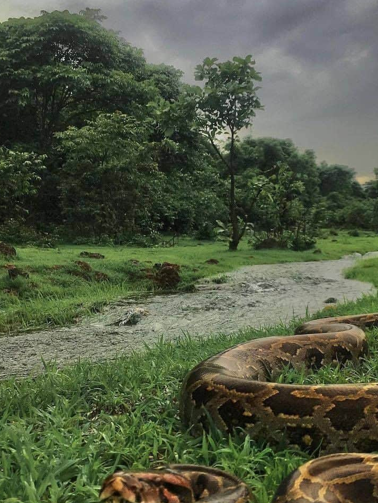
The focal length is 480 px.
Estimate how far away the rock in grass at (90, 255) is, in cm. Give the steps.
Endpoints: (79, 253), (104, 257)
Actual span ~ 28.8 cm
Span in pixels = sqrt((104 - 79)**2 + (257 - 253)**2) = 25 px
Depth = focal length * actual span / span in pixels = 480 * 28.8 / 25 = 553.0 cm
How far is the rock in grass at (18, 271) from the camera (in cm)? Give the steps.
Endpoints: (7, 272), (27, 272)
Actual span ~ 20.7 cm
Span in pixels = 27 - 7 = 20 px
Depth = focal length * actual span / span in pixels = 480 * 20.7 / 20 = 496.8 cm
